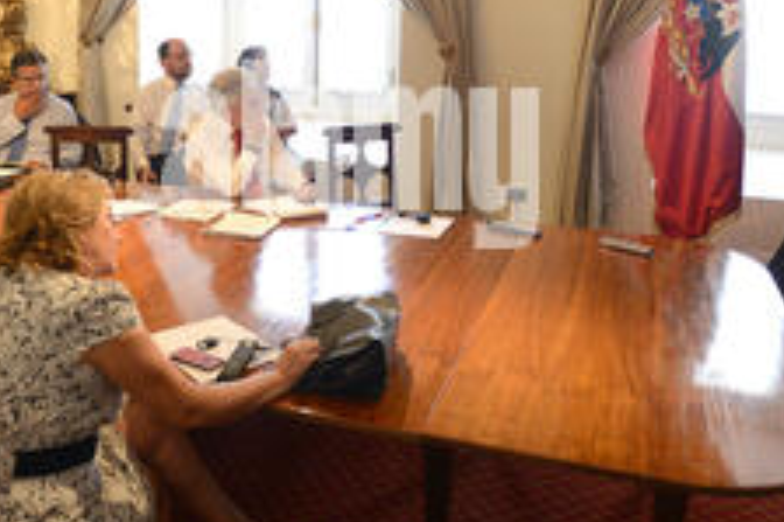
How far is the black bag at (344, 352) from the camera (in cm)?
164.4
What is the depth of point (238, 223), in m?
2.84
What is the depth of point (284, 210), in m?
3.02
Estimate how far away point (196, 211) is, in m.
3.03
